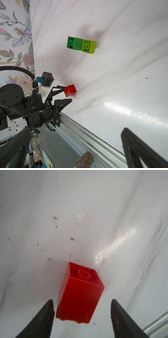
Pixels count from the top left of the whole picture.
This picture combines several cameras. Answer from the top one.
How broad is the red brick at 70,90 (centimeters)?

Around 4.9 cm, I'd say.

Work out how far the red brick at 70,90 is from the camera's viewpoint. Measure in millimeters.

Approximately 370 mm.

